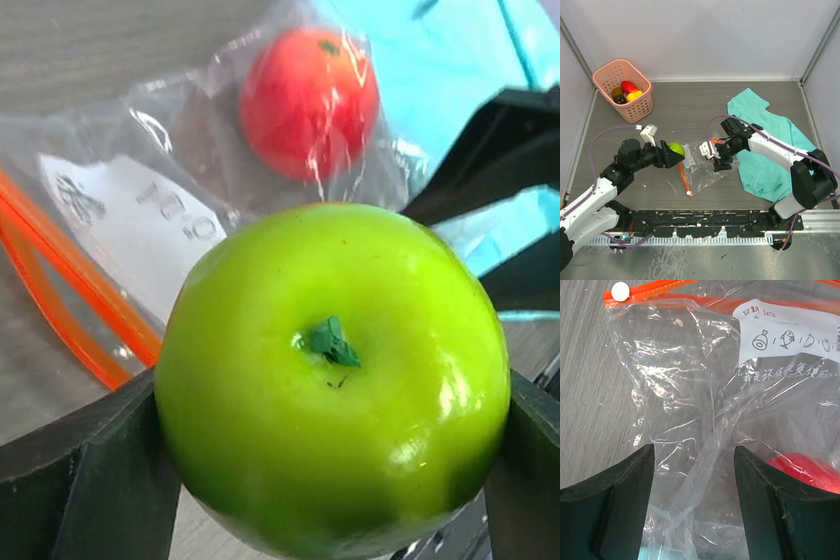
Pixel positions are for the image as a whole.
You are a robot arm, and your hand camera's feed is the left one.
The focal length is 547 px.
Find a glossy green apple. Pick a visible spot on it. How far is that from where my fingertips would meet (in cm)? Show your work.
Where the fingertips would meet: pixel (329, 368), depth ≈ 14.9 cm
Glossy green apple: pixel (332, 374), depth ≈ 9.6 cm
Forward = object depth - fingertip depth = 9.6 - 14.9 = -5.3 cm
Right of the fingertips ≈ 0.1 cm
Down from the fingertips ≈ -0.5 cm
Total distance = √(forward² + right² + down²) = √((-5.3)² + 0.1² + (-0.5)²) = 5.3 cm
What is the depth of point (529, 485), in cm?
9.8
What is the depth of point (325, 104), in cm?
28.0
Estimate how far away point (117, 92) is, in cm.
28.1
